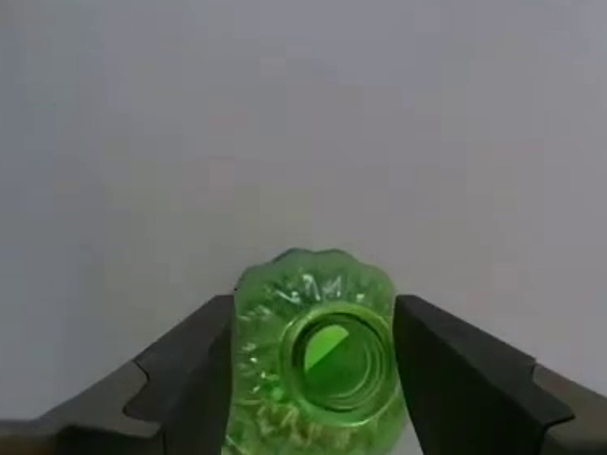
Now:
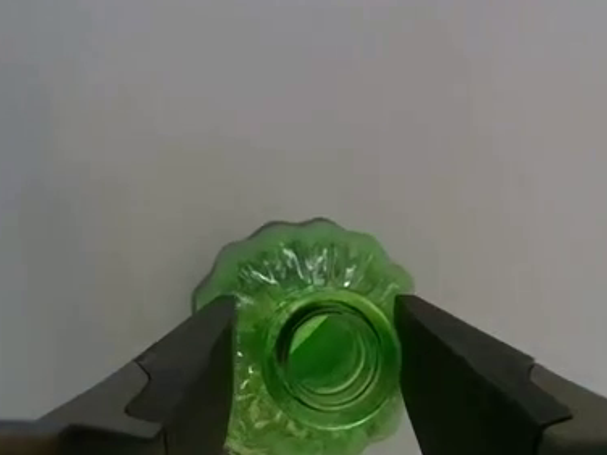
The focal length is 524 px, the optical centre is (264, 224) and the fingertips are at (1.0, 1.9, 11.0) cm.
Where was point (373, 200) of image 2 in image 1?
[383, 237]
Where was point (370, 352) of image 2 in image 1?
[376, 358]
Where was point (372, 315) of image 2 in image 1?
[380, 322]
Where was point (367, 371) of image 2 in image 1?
[373, 376]
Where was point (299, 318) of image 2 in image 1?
[312, 327]
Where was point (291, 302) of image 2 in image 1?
[305, 313]
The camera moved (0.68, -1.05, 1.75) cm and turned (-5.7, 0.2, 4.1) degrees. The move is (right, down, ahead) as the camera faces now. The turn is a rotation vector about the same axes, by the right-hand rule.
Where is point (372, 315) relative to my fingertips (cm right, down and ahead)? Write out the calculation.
Same point in image 1: (380, 322)
Lens distortion: small
Without the rotation = (380, 322) rotated by (5.7, -0.2, -4.1) degrees = (381, 261)
Parallax in y = 261 − 315 = -54 px
Pixels from centre = 261 − 224 = 37 px
Depth = (focal length × move down − pixels from centre × move ahead) ÷ parallax = (524 × (-1.05) − 37 × 1.75) ÷ (-54) = (-550.2 − 64.75) ÷ (-54) = -614.95 ÷ (-54) = 11.4 cm
Right of the camera = (x − centre x) × depth ÷ focal length = (372 − 264) × 11.4 ÷ 524 = 2.3 cm
Down from the camera = (y − centre y) × depth ÷ focal length = (315 − 224) × 11.4 ÷ 524 = 2.0 cm
Offset = (right, down, depth) − fingertips = (2.3, 2.0, 11.4) − (1.0, 1.9, 11.0) = (1.3, 0.1, 0.4) cm
Between the fingers? yes
